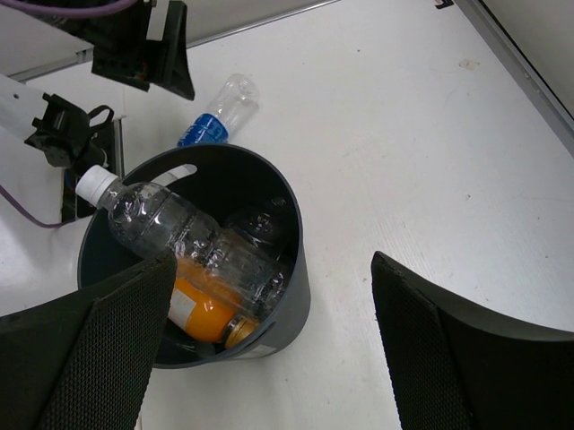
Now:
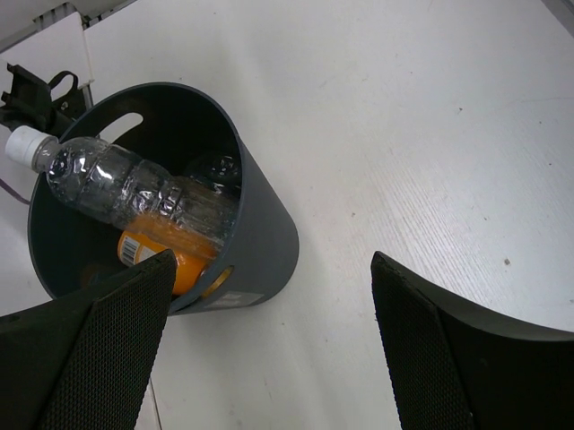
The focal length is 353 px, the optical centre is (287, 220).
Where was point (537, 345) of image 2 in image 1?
on the gripper
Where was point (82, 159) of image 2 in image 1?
[148, 204]
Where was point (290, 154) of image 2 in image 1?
[309, 214]
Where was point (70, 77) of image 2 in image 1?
[107, 111]
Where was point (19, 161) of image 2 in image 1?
[86, 198]
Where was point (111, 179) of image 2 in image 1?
[171, 226]
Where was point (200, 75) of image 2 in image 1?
[231, 128]
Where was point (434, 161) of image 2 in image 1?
[443, 240]
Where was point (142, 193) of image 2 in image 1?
[196, 242]
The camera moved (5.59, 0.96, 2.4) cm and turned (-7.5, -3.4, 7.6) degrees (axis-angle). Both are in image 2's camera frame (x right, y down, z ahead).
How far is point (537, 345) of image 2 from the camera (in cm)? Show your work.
Same point in image 1: it moves with the camera, so can't triangulate
Depth by eye ~ 5.0 cm
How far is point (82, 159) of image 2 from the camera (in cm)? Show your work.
Same point in image 1: (148, 204)
Lens distortion: small
With the camera's turn undone = (148, 204) rotated by (7.5, 3.4, -7.6) degrees = (166, 175)
Shift in x = 166 - 82 = 84 px
Pixels from centre = 166 - 287 = -121 px
Depth = (focal length * move right - pixels from centre * move ahead) / shift = (353 * 5.59 - (-121) * 2.4) / 84 = (1973.27 - (-290.4)) / 84 = 2263.67 / 84 = 26.9 cm
